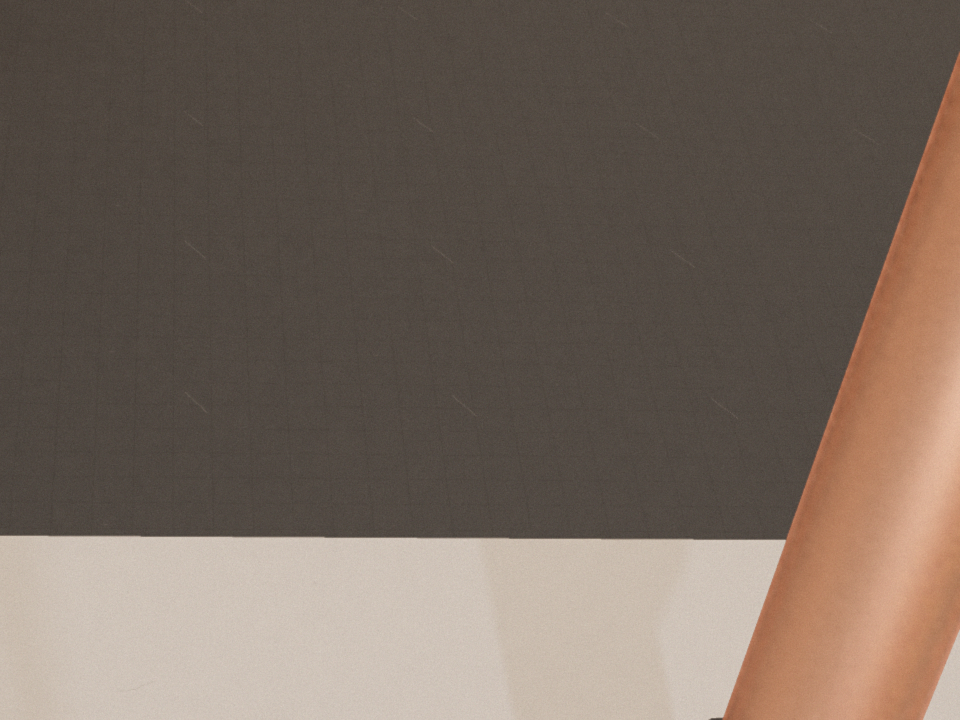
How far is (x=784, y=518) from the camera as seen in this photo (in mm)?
2121

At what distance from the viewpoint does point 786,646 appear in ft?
1.923

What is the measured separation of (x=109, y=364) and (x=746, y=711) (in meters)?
1.654

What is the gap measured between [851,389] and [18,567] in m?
0.434

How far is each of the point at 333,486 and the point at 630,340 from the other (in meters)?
0.356

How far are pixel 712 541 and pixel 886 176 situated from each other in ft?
5.504

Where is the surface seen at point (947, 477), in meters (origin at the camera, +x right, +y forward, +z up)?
(0.103, 0.551, -0.026)

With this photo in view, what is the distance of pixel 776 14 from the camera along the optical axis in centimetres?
284.0

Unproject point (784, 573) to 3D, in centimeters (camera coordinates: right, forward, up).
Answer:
(7.1, 58.7, -5.0)

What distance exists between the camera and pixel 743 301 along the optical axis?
7.791 feet

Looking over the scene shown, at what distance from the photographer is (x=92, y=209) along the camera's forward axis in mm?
2401

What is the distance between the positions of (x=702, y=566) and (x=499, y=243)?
1.487 metres

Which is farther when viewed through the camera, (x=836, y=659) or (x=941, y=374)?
(x=836, y=659)

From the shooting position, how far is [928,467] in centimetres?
55.1

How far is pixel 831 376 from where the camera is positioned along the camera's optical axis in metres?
2.290

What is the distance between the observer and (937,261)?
53.3 cm

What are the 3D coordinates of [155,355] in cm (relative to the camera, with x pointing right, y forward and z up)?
(-28.9, 222.4, 0.4)

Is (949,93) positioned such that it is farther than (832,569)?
No

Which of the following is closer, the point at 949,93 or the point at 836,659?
the point at 949,93

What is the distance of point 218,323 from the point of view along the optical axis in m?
2.271
